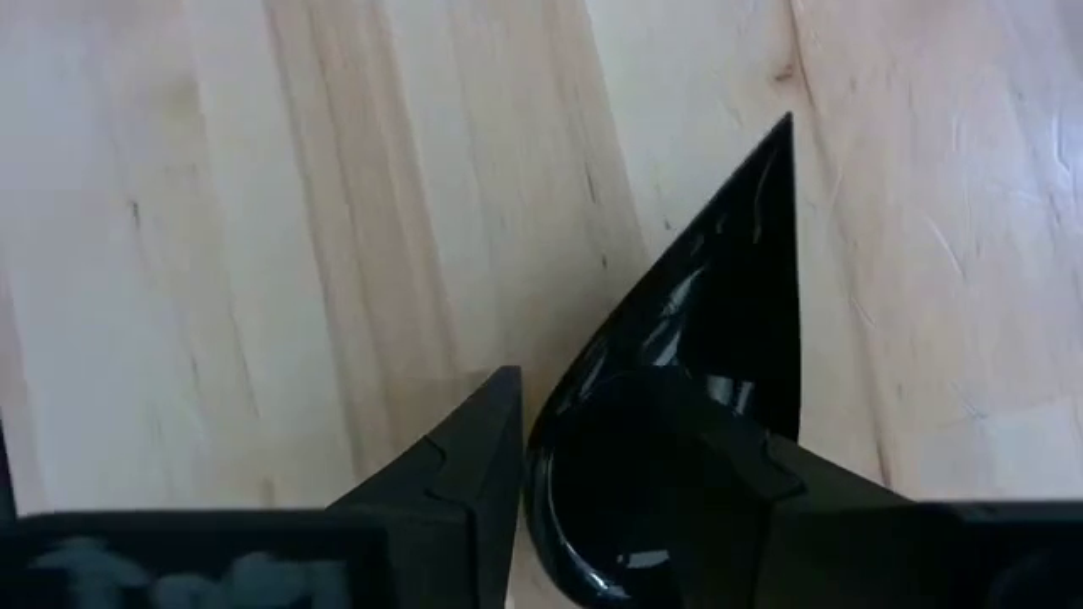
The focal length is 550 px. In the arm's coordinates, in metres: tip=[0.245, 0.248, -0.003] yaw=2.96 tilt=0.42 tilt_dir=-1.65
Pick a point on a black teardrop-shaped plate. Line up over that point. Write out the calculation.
Black teardrop-shaped plate: at (704, 322)
Going straight down, the gripper lands at: (591, 397)
Error right in the picture: about 0.022 m
Error up in the picture: about 0.014 m
Picture right, in the arm's axes = (cos(yaw), sin(yaw)) = (cos(2.96), sin(2.96)) = (-0.984, 0.181)
Picture up, in the arm's axes = (-sin(yaw), cos(yaw)) = (-0.181, -0.984)
Move = error right * picture right + error up * picture up = 0.022 * (-0.984, 0.181) + 0.014 * (-0.181, -0.984) = (-0.024, -0.010) m
Target = tip + move = (0.245, 0.248) + (-0.024, -0.010) = (0.221, 0.238) m
Distance to move = sqrt((-0.024)^2 + (-0.010)^2) = 0.026 m
Lined up before the move (within 0.02 m)? 0.026 >= 0.02, so no
